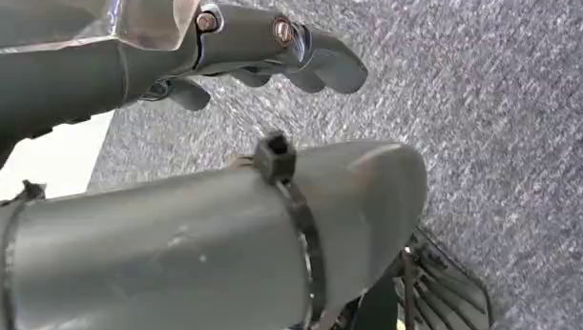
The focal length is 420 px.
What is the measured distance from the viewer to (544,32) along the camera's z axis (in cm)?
54.6

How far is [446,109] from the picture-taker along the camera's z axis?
0.614m

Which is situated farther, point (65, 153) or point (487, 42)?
point (65, 153)

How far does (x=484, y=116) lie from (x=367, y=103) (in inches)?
6.94

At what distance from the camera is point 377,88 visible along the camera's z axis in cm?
68.4

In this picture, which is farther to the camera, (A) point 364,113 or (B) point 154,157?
(B) point 154,157

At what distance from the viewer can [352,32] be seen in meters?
0.716

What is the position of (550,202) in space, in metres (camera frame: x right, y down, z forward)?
(0.312, 0.047, 0.531)

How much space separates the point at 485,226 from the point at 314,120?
32.7cm

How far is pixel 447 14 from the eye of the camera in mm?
621

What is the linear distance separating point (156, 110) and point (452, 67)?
2.401 feet

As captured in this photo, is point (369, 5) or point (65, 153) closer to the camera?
point (369, 5)

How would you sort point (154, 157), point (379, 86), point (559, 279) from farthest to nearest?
point (154, 157) > point (379, 86) > point (559, 279)

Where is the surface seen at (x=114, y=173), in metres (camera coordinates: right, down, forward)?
(-0.530, 0.024, 1.192)

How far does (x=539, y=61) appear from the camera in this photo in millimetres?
548

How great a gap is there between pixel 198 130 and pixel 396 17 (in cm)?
49.6

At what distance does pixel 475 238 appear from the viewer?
1.904 ft

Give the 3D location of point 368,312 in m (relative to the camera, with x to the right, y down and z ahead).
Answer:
(0.073, 0.142, 0.399)

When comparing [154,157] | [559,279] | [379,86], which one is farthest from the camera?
[154,157]

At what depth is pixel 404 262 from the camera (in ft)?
1.896

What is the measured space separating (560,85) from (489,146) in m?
0.103

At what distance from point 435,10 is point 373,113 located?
16.7 centimetres

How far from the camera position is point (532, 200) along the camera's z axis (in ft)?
1.780
